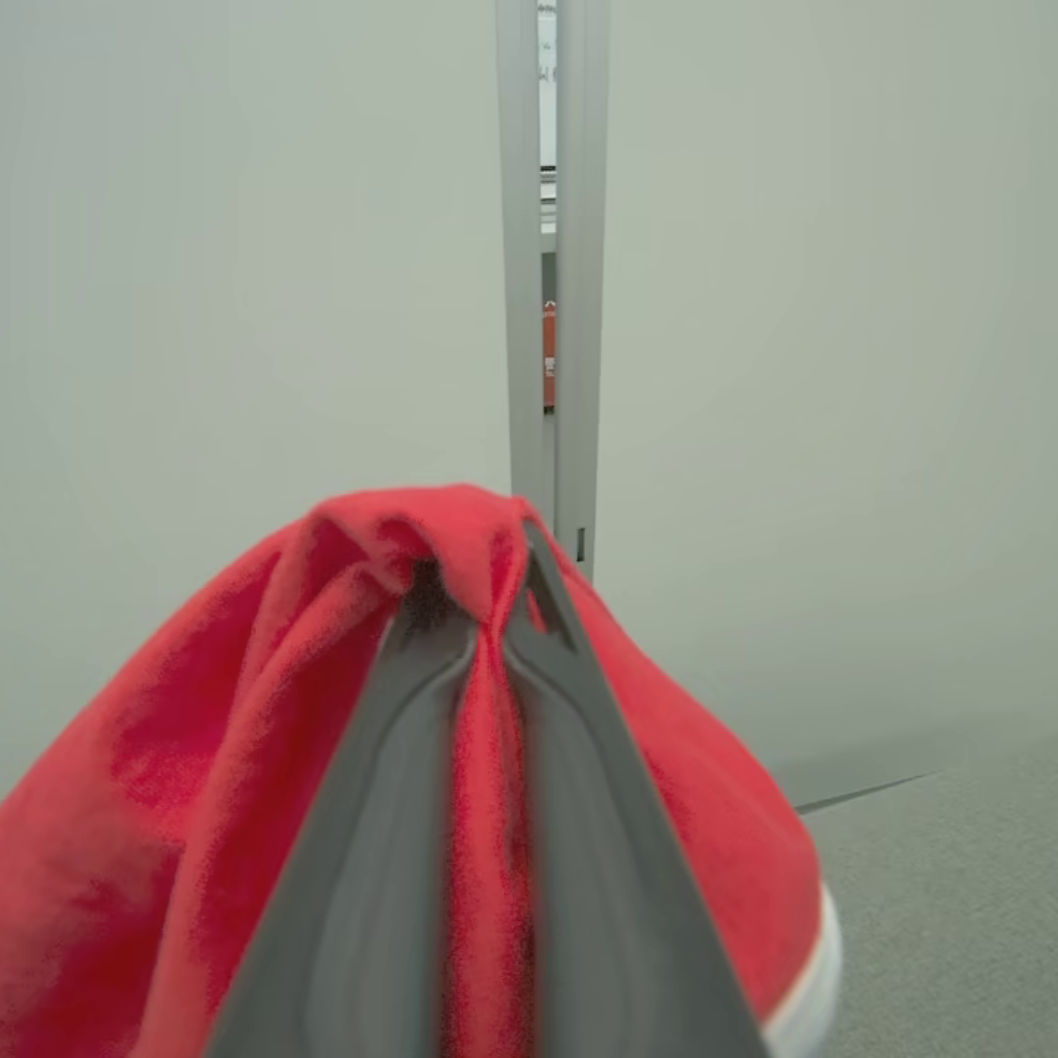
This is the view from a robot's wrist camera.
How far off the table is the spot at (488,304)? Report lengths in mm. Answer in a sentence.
It's 356 mm up.
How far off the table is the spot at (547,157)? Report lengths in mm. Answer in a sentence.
Its height is 461 mm.
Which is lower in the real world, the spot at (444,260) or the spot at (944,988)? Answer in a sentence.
The spot at (944,988) is lower.
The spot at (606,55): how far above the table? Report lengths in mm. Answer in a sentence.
Its height is 530 mm.
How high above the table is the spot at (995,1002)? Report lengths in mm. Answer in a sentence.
It's 0 mm up.
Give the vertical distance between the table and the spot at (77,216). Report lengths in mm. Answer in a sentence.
It's 423 mm up.
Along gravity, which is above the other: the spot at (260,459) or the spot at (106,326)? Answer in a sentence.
The spot at (106,326) is higher.
